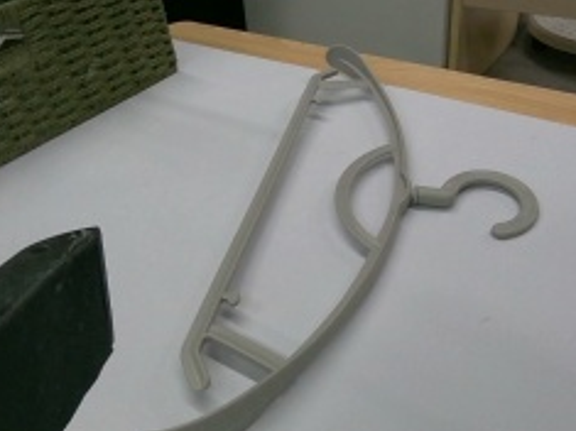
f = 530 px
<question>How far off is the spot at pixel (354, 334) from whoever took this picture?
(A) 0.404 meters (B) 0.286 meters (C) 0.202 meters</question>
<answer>B</answer>
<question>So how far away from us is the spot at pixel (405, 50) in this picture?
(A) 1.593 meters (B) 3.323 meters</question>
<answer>A</answer>
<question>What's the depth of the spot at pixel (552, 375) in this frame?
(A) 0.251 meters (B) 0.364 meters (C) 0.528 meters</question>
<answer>A</answer>
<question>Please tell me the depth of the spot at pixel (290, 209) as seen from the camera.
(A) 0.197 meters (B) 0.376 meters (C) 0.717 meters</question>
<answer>B</answer>
